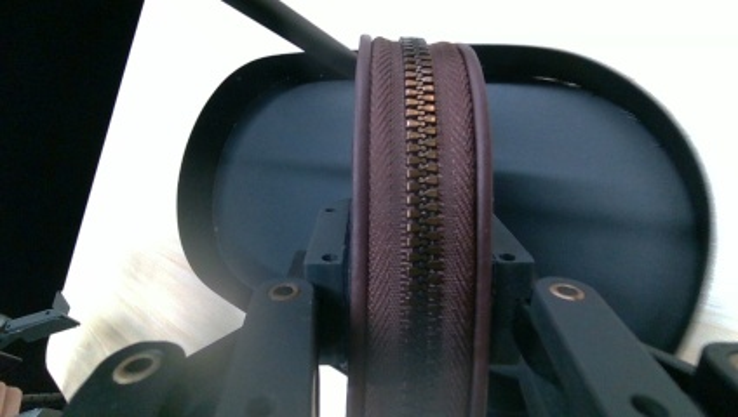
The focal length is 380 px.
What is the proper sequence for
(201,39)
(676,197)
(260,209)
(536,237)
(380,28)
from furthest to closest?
(201,39), (260,209), (380,28), (536,237), (676,197)

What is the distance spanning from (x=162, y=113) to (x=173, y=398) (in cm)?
37.2

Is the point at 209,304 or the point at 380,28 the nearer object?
the point at 380,28

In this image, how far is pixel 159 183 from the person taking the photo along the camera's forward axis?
34.9cm

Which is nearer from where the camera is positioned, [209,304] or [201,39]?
[209,304]

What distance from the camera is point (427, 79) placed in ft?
0.25

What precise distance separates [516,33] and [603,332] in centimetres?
15.7

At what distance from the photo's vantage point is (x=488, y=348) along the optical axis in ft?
0.24

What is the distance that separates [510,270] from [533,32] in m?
0.14

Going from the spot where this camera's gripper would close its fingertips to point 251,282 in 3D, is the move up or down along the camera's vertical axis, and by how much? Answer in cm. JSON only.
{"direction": "down", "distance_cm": 4.1}

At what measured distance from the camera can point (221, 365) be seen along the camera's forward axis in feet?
0.21

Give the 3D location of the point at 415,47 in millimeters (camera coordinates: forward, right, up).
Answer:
(84, 11, 36)

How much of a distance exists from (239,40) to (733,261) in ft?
1.07

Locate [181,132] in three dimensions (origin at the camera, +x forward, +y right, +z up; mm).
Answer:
(338, -167, 69)

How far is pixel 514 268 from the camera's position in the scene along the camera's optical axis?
78mm

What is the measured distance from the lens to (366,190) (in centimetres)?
7.3

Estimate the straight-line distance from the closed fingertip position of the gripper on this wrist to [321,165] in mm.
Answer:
130

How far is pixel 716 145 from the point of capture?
13.0 cm

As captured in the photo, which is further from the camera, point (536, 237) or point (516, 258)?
point (536, 237)

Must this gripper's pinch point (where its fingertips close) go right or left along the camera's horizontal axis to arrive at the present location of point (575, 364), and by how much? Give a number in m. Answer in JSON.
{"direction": "right", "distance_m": 0.021}

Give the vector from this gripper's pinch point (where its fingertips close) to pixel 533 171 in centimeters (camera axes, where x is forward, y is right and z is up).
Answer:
(4.8, 6.2, 2.5)

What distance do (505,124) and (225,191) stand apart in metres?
0.21

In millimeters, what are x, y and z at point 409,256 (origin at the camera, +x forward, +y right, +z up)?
(71, 8, -9)

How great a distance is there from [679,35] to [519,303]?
0.13 metres

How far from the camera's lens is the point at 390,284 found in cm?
7.1

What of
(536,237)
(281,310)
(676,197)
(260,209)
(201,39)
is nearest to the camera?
(281,310)

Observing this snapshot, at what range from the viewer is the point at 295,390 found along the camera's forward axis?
0.162 feet
